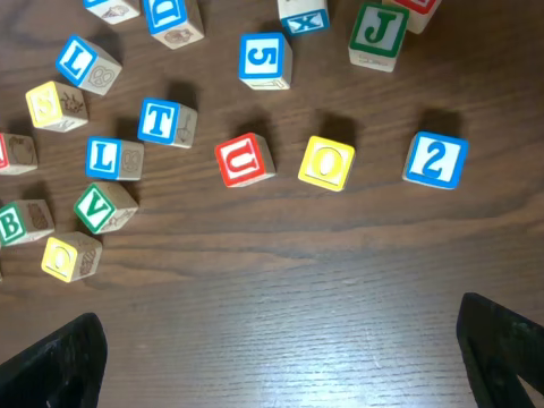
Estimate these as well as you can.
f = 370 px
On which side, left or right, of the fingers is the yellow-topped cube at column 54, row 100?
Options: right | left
left
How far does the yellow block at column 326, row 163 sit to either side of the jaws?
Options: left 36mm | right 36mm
right 36mm
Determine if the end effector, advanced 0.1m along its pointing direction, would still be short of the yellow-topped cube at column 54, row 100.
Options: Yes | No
Yes
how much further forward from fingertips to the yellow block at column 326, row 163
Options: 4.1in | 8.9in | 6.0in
6.0in
